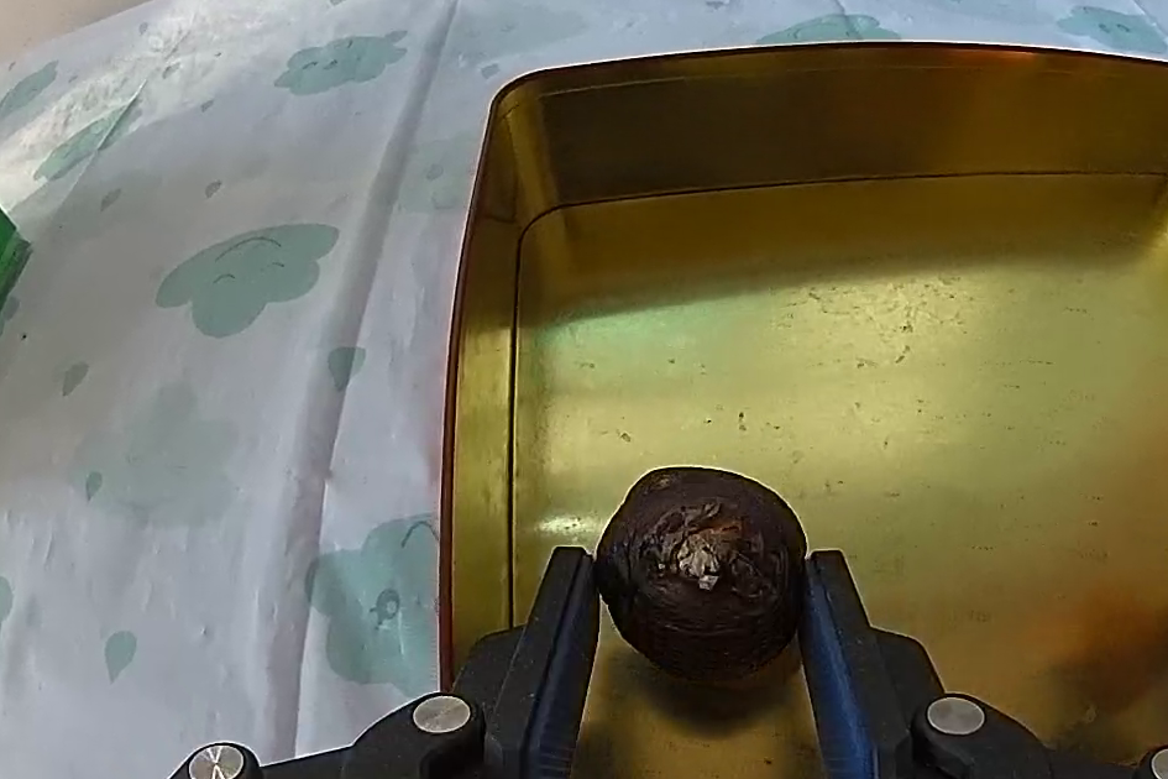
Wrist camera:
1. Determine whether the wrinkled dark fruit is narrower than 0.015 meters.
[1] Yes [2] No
[2]
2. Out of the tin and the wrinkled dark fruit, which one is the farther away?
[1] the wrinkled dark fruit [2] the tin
[2]
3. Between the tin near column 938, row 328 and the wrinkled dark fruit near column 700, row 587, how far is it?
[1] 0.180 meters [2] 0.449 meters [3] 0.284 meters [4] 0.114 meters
[4]
